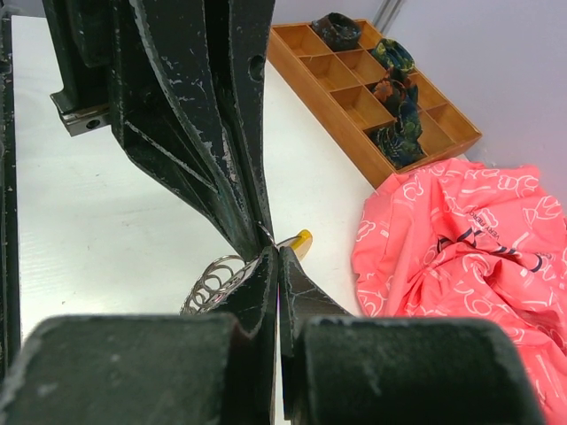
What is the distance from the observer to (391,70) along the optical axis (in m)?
0.588

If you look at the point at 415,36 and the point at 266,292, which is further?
the point at 415,36

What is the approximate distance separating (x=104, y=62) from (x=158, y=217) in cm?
29.4

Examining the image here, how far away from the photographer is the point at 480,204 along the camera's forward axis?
1.712 ft

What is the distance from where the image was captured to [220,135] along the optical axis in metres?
0.125

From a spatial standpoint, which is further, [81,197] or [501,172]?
[501,172]

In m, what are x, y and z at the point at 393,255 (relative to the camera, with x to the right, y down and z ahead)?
(0.130, 0.049, 0.405)

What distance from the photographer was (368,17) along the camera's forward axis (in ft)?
2.550

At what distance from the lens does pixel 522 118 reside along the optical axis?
1.883 ft

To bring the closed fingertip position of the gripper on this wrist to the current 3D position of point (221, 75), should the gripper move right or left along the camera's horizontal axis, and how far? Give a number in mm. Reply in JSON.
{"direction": "left", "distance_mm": 20}

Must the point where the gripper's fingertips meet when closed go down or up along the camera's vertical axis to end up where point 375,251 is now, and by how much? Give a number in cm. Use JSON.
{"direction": "down", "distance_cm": 3.0}

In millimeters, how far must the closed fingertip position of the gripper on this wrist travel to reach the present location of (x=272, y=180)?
329

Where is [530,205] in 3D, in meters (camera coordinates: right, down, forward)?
(0.370, -0.012, 0.513)

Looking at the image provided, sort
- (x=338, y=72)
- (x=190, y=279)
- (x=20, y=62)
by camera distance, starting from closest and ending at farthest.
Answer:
(x=190, y=279)
(x=20, y=62)
(x=338, y=72)

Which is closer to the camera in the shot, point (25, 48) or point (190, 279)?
point (190, 279)

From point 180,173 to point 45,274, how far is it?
255mm

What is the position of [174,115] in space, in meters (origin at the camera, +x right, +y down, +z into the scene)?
(-0.045, -0.040, 0.142)

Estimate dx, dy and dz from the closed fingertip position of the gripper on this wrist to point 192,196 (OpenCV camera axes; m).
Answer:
(-0.040, -0.025, 0.011)

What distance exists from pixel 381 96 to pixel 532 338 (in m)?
0.396

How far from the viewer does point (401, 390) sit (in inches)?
1.18

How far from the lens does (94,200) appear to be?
37.8cm

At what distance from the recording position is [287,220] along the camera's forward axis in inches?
17.50

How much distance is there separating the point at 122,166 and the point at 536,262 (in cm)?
54.1

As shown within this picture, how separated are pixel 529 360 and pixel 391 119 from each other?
368mm

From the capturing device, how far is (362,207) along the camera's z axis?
0.496 m

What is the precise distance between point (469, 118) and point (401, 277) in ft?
1.444

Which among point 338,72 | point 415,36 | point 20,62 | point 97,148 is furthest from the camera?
point 415,36
